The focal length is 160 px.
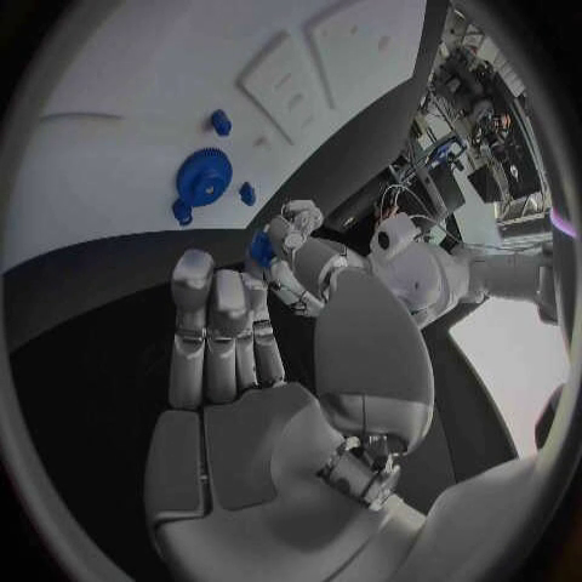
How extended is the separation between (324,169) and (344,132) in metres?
0.086

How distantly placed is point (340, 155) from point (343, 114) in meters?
0.116

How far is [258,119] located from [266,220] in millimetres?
233

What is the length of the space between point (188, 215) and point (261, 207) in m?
0.158

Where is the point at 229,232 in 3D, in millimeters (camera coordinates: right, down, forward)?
(-111, -91, 302)

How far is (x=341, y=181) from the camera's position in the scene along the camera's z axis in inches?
15.85

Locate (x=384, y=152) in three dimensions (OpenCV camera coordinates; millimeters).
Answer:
(286, -321, 360)

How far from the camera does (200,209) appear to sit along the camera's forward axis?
0.616 feet

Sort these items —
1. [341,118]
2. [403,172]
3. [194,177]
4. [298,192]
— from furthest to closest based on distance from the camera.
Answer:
[403,172] > [298,192] > [341,118] > [194,177]

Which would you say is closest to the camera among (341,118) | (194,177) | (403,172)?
(194,177)

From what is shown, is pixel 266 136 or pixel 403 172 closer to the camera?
pixel 266 136

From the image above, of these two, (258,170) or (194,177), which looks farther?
(258,170)

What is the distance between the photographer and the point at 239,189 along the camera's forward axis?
0.207 m

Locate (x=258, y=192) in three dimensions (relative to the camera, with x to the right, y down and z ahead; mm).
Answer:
(-44, -126, 242)

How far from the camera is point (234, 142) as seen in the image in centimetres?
13.5

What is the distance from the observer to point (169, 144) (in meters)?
0.093

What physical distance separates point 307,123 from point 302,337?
3.397ft

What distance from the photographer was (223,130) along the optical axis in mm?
101

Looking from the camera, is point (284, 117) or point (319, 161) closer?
point (284, 117)

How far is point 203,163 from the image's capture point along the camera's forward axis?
0.395 ft

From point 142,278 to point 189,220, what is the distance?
0.155 metres

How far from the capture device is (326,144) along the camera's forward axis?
0.744 ft

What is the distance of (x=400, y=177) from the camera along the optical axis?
34.68 inches
